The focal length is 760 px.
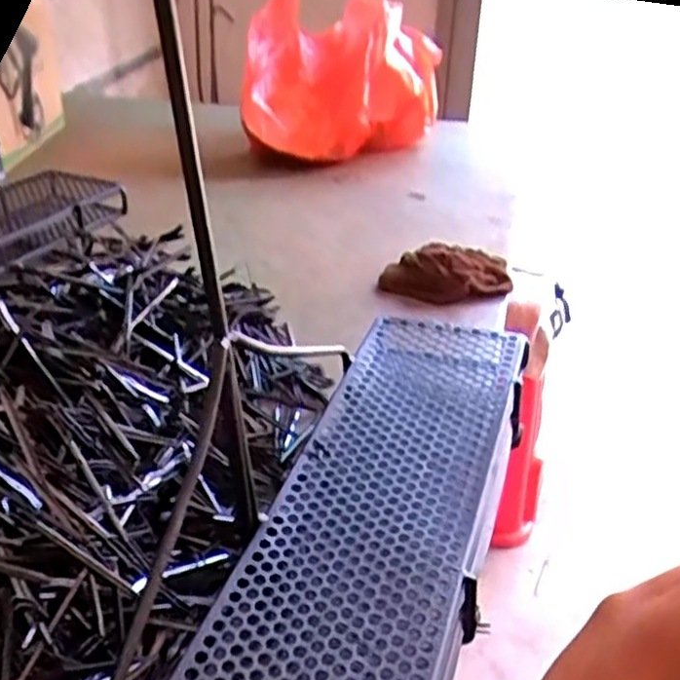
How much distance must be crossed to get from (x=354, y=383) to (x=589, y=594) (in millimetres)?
620

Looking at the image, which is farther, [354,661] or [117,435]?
[117,435]

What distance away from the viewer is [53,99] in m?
1.342

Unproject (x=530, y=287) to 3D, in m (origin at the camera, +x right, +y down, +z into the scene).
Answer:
(0.291, -0.079, 1.184)

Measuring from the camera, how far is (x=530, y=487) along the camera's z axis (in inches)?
50.85

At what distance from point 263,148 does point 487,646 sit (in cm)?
84.5

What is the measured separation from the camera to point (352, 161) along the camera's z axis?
119.5 cm

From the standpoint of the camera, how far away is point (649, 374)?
2.665 feet

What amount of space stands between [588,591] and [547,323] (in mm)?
383

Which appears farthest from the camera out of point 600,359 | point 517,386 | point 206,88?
point 206,88

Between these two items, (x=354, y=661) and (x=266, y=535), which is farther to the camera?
(x=266, y=535)

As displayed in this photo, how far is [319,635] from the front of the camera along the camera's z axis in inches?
17.62

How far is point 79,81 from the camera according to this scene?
1610 millimetres

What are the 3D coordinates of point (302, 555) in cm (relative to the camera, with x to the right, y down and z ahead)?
(-2.5, 14.3, 50.0)

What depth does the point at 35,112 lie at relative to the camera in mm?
1264

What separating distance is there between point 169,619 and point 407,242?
623mm

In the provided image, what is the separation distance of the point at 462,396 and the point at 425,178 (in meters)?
0.537

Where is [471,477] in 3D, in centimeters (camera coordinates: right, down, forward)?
(9.5, 10.0, 55.4)

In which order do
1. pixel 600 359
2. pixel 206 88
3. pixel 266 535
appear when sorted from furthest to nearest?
pixel 206 88, pixel 600 359, pixel 266 535

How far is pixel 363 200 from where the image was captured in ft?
3.665

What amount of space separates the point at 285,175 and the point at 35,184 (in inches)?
15.09

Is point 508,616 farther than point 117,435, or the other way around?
point 508,616

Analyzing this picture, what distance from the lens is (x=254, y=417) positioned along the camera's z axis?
699 mm
